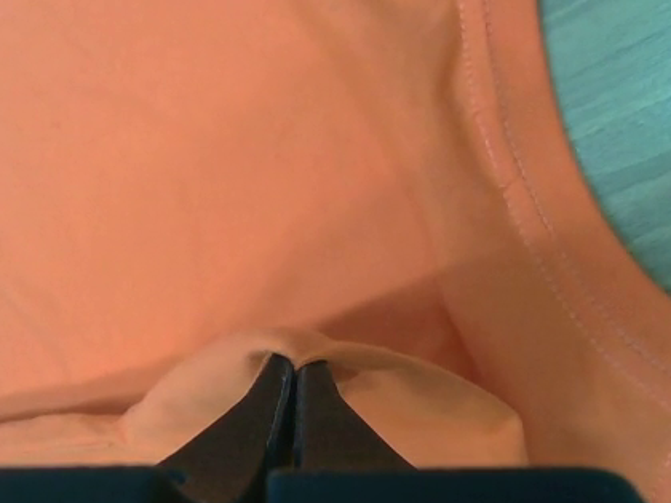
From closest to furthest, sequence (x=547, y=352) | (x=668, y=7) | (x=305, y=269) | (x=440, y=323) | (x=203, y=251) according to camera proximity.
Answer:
(x=668, y=7) → (x=547, y=352) → (x=440, y=323) → (x=305, y=269) → (x=203, y=251)

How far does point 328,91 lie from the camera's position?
0.256 metres

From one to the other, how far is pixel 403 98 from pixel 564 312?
3.89 inches

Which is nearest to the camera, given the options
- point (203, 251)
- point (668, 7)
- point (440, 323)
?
point (668, 7)

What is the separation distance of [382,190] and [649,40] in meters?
0.104

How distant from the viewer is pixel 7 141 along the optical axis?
1.180 feet

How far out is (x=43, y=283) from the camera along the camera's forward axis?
36.1cm

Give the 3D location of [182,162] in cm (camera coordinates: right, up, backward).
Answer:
(-7.2, 4.2, -29.8)

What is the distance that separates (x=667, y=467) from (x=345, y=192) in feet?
0.501

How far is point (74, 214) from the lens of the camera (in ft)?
1.115

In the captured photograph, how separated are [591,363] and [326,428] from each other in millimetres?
152

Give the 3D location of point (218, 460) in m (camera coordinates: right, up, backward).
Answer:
(-0.015, -0.027, -0.081)

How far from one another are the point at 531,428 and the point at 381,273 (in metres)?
0.082

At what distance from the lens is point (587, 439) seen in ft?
0.719

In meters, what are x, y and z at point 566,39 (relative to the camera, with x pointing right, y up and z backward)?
(0.077, 0.071, -0.212)

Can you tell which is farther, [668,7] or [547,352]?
[547,352]

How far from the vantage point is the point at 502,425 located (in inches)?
8.55

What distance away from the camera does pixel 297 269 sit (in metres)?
0.274

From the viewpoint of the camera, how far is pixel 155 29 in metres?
0.296

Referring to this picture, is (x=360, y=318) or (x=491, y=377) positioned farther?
(x=360, y=318)

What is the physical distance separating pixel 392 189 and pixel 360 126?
1.11 inches

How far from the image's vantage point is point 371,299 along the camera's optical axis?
0.849 feet
